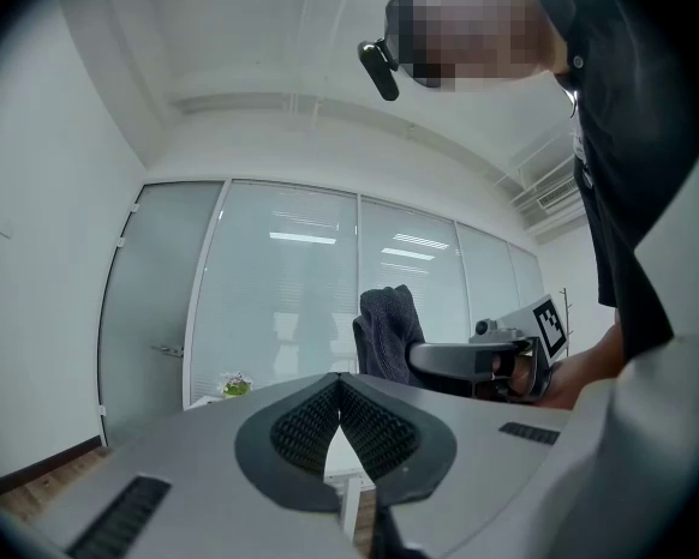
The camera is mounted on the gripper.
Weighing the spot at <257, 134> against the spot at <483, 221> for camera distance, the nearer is the spot at <257, 134>.
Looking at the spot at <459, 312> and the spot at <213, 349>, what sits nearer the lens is the spot at <213, 349>.
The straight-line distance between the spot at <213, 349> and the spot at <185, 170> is 1.50 metres.
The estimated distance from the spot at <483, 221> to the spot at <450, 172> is 0.72 metres.
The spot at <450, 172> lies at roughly 1.92 metres from the camera.
